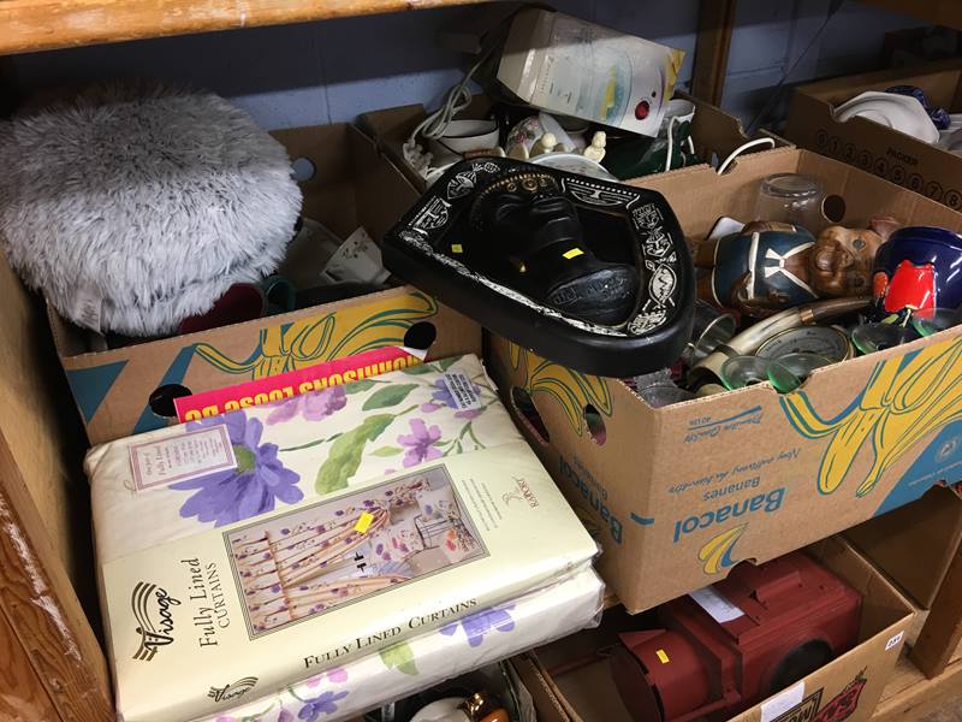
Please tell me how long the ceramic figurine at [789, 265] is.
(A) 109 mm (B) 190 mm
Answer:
(B) 190 mm
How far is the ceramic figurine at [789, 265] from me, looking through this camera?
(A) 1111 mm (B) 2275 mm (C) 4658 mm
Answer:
(A) 1111 mm
